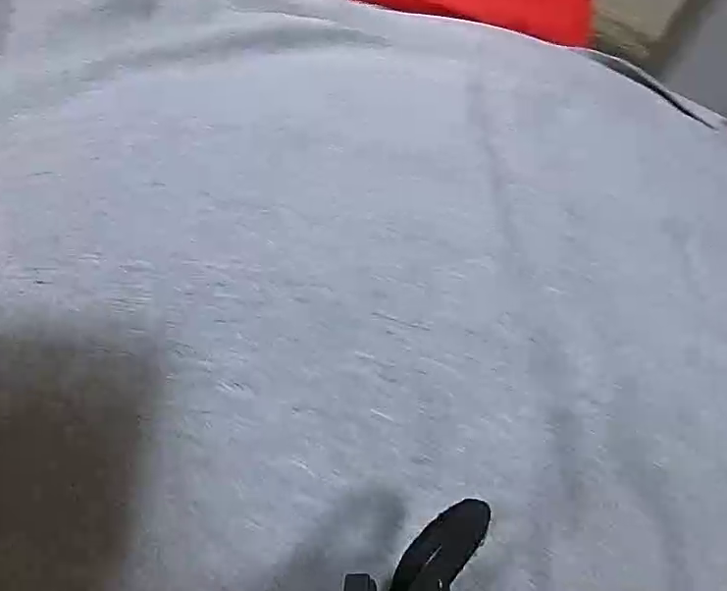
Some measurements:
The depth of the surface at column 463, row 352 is 187 millimeters.
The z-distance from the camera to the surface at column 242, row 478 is 144 millimeters.
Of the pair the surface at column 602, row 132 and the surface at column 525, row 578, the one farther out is the surface at column 602, row 132.
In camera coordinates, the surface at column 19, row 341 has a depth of 161 millimeters.
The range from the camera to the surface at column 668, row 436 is 181 millimeters.
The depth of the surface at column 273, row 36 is 366 millimeters.
